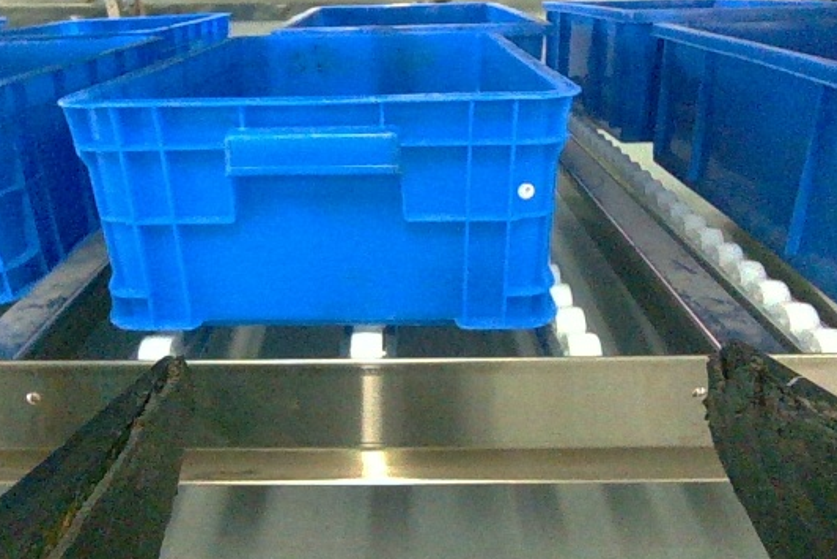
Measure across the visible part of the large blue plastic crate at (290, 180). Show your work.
Real span ≈ 29.5 cm
Edge pixels: (93, 180), (554, 180)
Apparent span = 554 − 93 = 461 px
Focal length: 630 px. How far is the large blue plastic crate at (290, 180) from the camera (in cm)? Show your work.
Depth = focal length × real span ÷ apparent span = 630 × 29.5 ÷ 461 = 40.3 cm
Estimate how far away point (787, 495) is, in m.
0.077
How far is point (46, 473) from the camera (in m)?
0.072
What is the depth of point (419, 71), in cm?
77.6
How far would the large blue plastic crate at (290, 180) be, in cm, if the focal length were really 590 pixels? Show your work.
Depth = focal length × real span ÷ apparent span = 590 × 29.5 ÷ 461 = 37.8 cm
